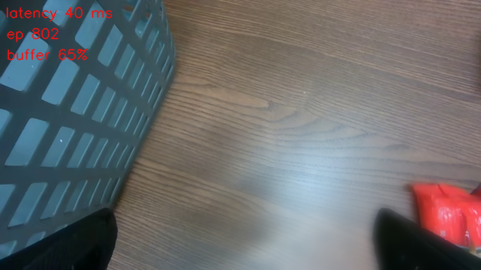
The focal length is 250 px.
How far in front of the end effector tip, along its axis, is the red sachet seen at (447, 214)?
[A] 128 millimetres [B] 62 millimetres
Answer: [A]
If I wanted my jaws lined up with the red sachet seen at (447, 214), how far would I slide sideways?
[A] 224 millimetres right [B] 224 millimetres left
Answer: [A]
